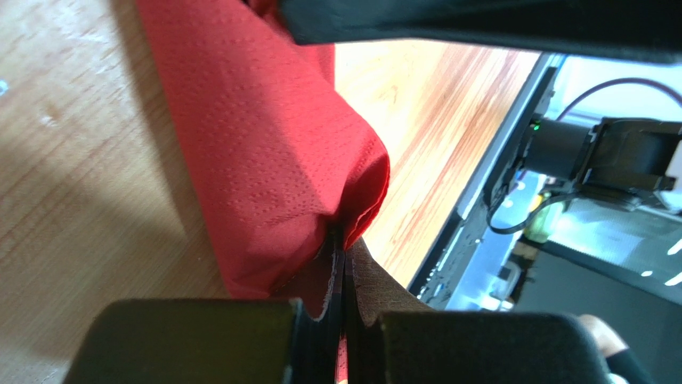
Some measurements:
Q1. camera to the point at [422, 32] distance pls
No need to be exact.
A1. approximately 7 centimeters

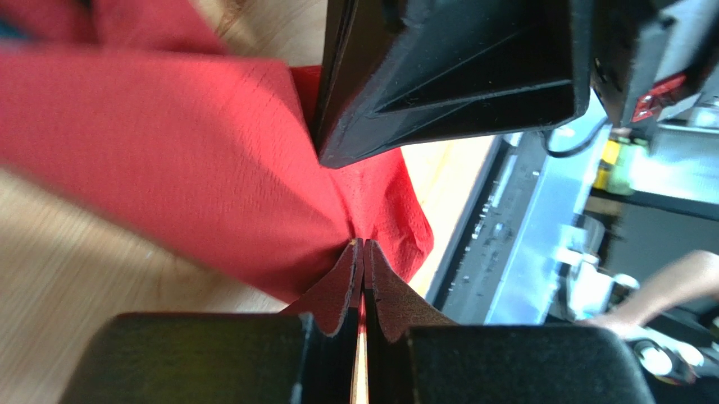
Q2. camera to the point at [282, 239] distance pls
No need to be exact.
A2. approximately 11 centimeters

